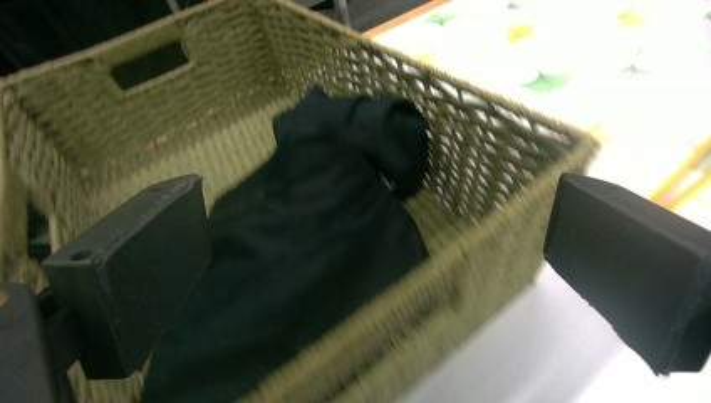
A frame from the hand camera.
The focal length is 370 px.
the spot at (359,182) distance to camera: 8.5 inches
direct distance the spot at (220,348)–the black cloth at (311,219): 3.2 inches
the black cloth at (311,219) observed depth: 8.0 inches
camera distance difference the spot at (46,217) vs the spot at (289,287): 2.2 inches
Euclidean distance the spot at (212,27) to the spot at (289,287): 12.8 inches
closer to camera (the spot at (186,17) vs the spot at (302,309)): The spot at (302,309)
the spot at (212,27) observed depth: 15.3 inches
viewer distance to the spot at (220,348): 7.3 inches
